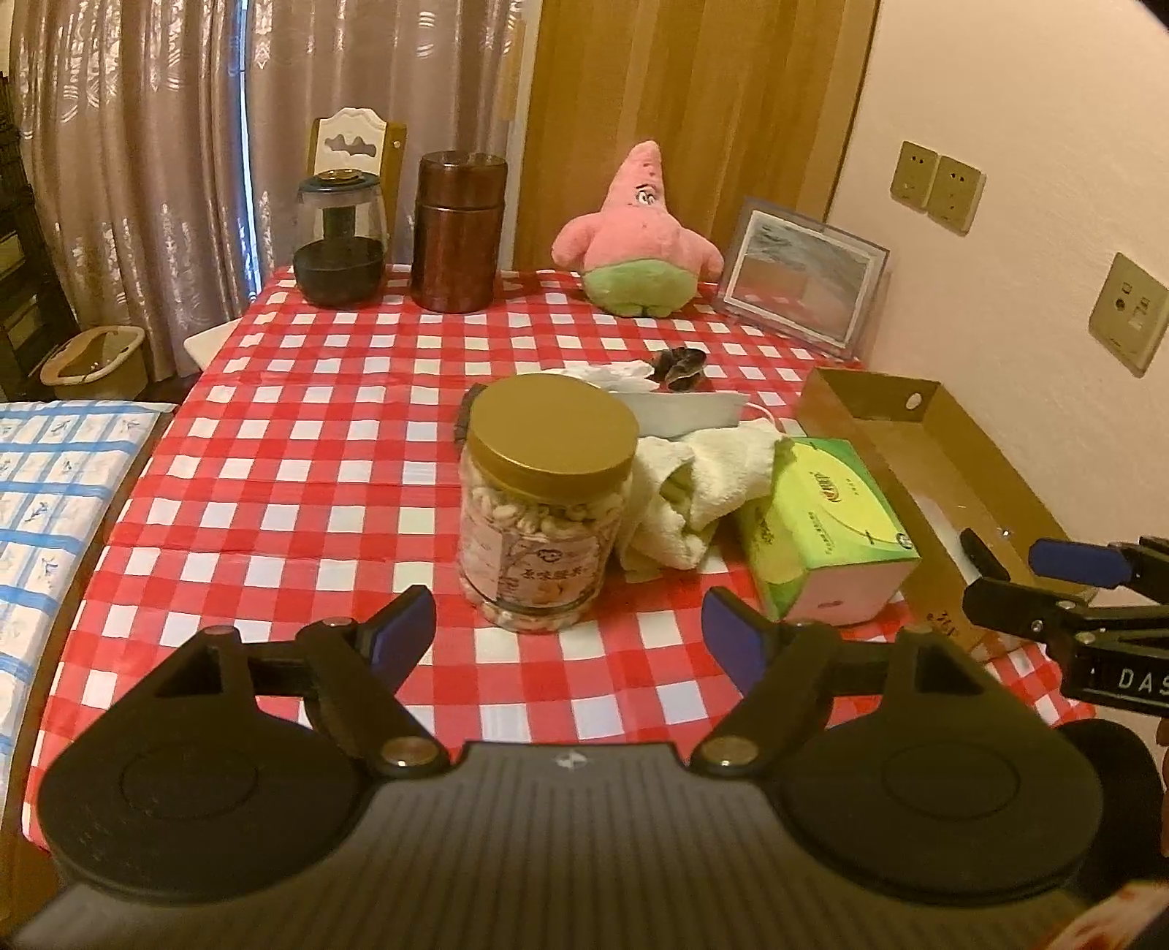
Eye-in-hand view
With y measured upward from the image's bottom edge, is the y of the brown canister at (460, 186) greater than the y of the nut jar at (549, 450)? yes
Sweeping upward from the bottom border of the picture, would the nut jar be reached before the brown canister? yes
